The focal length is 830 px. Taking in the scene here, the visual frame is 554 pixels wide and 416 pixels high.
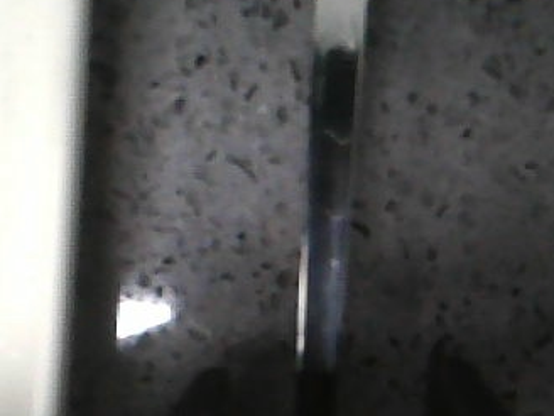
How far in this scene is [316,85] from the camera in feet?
0.394

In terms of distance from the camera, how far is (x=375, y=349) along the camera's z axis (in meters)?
0.124

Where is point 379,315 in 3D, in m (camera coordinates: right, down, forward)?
(0.015, 0.016, 0.124)

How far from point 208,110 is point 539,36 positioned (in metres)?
0.049

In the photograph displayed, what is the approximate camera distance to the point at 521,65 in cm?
12.0

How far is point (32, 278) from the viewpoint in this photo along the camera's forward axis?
0.123 metres

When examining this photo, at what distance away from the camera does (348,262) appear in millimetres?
123

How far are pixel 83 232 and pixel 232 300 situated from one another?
0.024m

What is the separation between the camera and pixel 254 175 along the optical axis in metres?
0.123

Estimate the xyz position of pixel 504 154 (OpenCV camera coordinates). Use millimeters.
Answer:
(33, -8, 121)

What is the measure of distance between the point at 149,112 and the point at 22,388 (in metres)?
0.044

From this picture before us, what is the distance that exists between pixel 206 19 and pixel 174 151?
0.065 ft

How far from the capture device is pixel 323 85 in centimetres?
12.0

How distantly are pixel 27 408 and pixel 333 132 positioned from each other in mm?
60

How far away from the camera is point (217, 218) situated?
12.4 centimetres

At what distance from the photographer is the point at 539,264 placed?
12.2cm

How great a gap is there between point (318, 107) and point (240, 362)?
40mm

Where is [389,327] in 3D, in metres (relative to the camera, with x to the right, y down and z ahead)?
(0.017, 0.018, 0.124)
